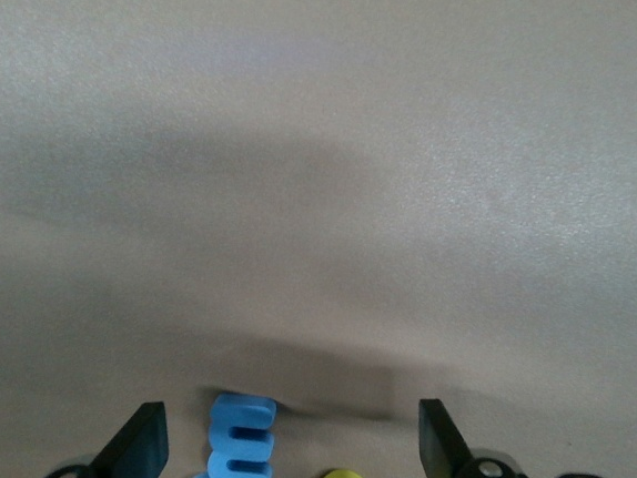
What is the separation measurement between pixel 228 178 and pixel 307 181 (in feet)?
0.093

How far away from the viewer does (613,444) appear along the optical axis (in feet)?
0.520

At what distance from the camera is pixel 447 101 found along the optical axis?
0.146 m

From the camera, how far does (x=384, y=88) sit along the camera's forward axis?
0.147m

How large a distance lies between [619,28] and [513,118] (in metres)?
0.043

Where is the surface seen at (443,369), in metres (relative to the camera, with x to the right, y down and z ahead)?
(0.047, 0.049, 0.158)

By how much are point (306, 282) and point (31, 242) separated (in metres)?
0.104

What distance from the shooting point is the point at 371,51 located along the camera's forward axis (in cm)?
14.5

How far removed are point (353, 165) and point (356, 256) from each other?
0.032m

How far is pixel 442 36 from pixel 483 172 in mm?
48

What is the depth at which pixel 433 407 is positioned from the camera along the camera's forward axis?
0.450 feet

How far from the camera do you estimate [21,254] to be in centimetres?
16.0

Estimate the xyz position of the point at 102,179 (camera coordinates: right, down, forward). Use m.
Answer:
(-0.078, -0.022, 0.155)

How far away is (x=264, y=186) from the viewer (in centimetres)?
15.3

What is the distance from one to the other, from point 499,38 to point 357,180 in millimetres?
66

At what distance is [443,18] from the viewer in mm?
143

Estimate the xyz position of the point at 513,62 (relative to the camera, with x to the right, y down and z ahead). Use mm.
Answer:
(65, -59, 144)

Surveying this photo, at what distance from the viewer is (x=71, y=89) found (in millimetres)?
152
